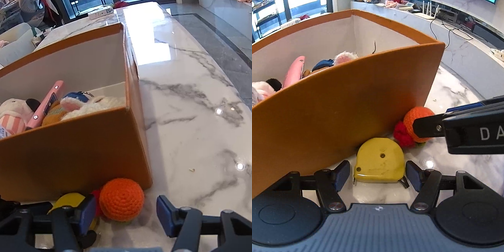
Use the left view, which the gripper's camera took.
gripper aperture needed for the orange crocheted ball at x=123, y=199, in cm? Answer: 4.0 cm.
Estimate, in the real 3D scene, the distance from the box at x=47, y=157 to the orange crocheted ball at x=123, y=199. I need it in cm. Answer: 7.3 cm.
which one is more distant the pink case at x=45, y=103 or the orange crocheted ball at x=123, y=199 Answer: The pink case.
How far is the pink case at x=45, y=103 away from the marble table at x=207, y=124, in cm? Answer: 22.8 cm.
